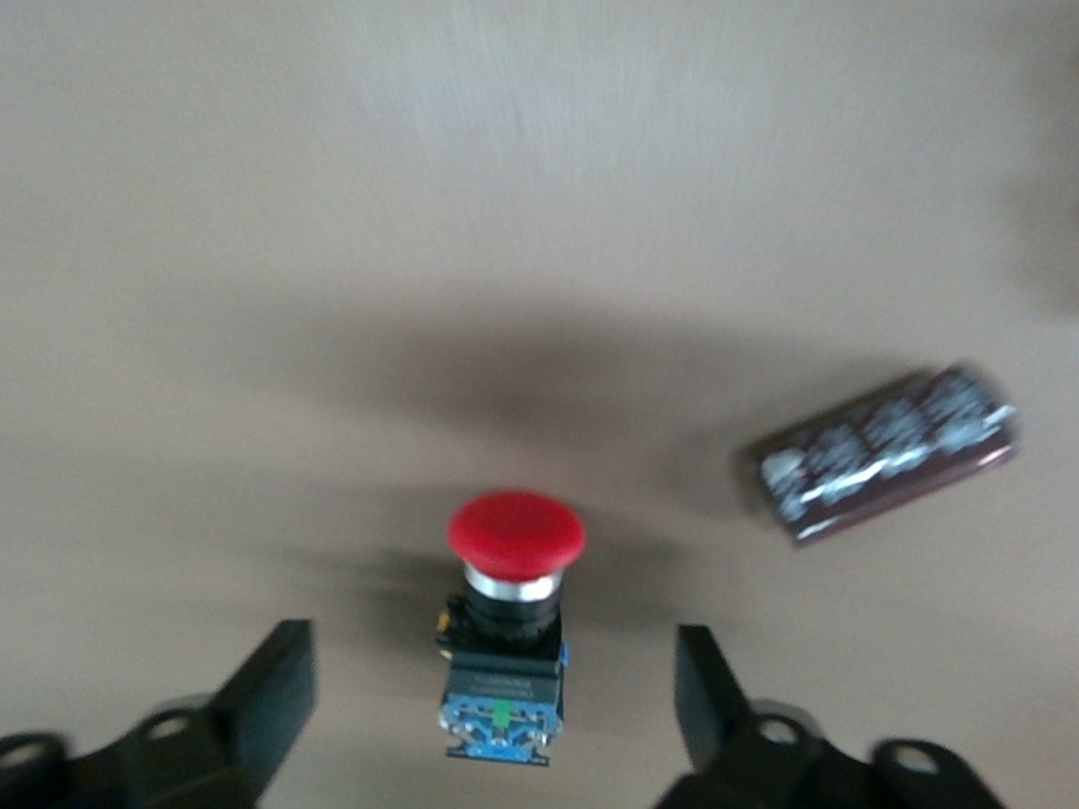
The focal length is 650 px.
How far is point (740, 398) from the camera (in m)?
0.192
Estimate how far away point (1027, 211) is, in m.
0.174
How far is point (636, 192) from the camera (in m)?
0.177
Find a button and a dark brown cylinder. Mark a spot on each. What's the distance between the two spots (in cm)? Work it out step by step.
Button: at (509, 626), depth: about 18.4 cm
Dark brown cylinder: at (885, 452), depth: about 16.8 cm
Offset in the image plane: about 11.0 cm
Depth offset = 18.4 - 16.8 = 1.6 cm
Distance = sqrt(offset in the image plane^2 + depth offset^2) = sqrt(11.0^2 + 1.6^2) = 11.1 cm
